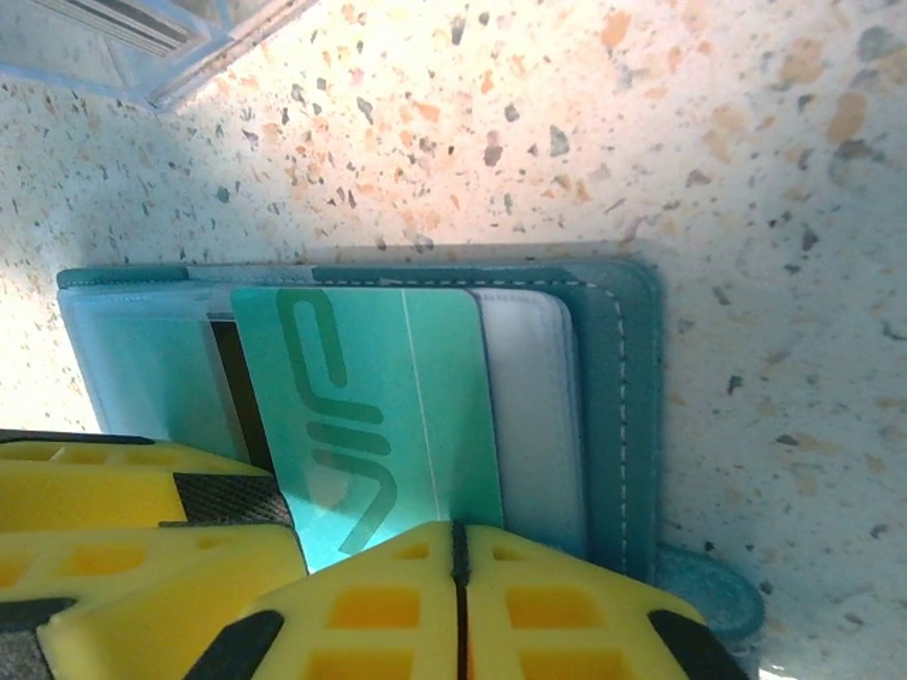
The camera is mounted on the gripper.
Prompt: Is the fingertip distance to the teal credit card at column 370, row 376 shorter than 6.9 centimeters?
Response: yes

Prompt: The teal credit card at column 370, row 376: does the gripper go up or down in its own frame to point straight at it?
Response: up

